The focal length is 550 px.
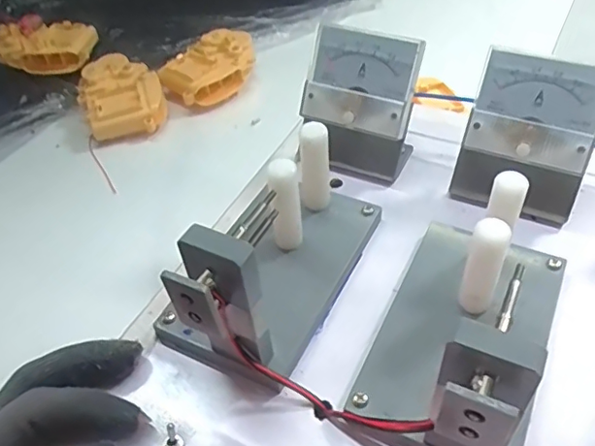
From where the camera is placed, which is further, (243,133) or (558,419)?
(243,133)

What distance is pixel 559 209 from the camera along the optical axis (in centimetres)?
29.8

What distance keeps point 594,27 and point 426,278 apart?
1.558ft

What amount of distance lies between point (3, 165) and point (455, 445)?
1.430 ft

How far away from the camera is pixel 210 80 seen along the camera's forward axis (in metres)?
0.51

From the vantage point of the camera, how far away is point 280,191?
0.26 m

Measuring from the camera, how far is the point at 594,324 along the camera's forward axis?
256 mm

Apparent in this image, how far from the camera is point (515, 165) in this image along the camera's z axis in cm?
29.5

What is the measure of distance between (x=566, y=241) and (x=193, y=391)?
20.7cm

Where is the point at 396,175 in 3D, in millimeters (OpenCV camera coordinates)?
(60, -29, 334)

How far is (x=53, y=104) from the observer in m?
0.51

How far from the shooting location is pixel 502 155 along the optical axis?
0.978 ft

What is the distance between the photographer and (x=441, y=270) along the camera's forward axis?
10.70 inches

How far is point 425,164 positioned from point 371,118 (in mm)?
51

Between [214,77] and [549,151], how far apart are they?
0.32m

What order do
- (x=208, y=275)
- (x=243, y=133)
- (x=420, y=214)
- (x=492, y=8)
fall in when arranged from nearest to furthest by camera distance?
1. (x=208, y=275)
2. (x=420, y=214)
3. (x=243, y=133)
4. (x=492, y=8)

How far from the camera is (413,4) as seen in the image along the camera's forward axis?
25.62 inches

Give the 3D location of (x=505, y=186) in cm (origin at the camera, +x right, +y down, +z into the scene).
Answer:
(9.2, -1.6, 24.5)

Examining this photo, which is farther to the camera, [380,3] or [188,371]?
[380,3]

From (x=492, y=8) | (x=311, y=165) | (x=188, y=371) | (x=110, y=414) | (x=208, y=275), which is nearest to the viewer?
(x=208, y=275)

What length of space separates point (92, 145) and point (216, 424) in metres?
0.33

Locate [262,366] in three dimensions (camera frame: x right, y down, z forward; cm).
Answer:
(-1.5, 6.1, 23.2)

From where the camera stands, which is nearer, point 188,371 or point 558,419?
point 558,419
